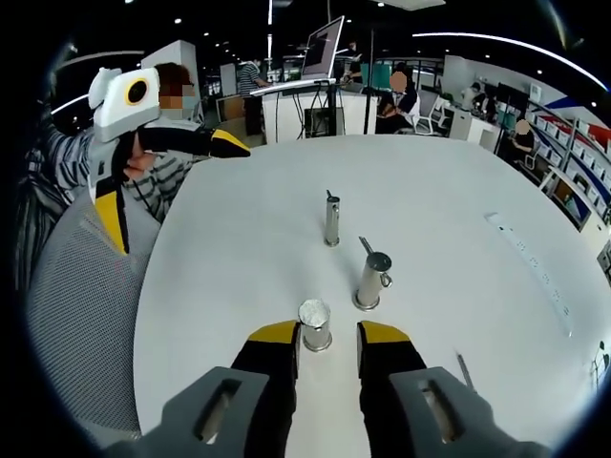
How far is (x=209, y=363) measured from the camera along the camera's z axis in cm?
13.7

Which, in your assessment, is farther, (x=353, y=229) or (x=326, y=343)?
(x=353, y=229)

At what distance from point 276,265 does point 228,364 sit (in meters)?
0.120

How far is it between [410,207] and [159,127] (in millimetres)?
356

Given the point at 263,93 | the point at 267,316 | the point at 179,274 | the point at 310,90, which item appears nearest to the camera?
the point at 267,316

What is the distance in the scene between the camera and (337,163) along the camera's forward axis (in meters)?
0.407

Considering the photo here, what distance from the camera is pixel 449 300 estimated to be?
0.178 m

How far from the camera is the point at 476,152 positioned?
58.1cm

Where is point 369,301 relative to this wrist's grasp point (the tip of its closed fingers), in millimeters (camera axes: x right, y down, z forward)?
(42, -1, 44)

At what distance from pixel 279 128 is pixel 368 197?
1.842m

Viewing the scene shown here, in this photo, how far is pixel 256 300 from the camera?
18.9cm

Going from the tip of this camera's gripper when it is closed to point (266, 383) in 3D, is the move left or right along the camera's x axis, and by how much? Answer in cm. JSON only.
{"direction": "left", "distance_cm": 2.2}

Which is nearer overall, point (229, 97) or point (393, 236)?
point (393, 236)

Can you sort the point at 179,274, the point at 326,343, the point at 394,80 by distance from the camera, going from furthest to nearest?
the point at 394,80, the point at 179,274, the point at 326,343

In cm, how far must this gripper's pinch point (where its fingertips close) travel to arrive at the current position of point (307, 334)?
1.5

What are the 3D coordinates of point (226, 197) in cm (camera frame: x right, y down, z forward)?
(-16.2, -6.5, 32.8)

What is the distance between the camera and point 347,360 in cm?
14.6

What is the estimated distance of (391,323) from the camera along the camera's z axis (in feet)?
0.550

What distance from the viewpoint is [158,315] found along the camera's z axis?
0.164m

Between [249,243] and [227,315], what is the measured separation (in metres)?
0.099

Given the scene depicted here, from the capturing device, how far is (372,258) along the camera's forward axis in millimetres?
144

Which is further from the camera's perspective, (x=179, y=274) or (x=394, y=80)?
(x=394, y=80)

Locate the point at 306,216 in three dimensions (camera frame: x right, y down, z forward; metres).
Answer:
(-0.016, -0.024, 0.283)

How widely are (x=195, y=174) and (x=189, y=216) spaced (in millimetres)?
188

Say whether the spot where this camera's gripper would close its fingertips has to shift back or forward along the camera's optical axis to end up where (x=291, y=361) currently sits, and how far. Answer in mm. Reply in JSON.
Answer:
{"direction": "back", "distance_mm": 53}

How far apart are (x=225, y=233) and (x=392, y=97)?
2562 millimetres

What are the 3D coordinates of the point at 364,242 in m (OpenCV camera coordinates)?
(0.038, 0.008, 0.162)
